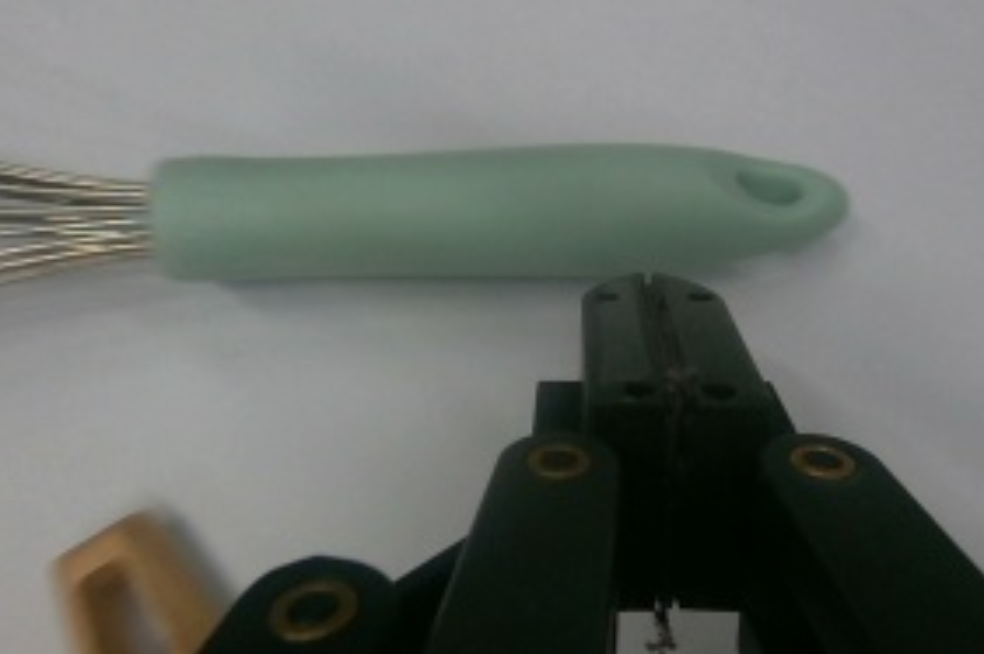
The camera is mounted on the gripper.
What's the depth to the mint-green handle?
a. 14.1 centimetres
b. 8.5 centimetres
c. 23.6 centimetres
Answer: a. 14.1 centimetres
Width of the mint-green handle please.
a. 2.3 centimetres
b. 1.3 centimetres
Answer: a. 2.3 centimetres
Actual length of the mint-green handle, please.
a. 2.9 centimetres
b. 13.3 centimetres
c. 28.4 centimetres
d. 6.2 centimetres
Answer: b. 13.3 centimetres
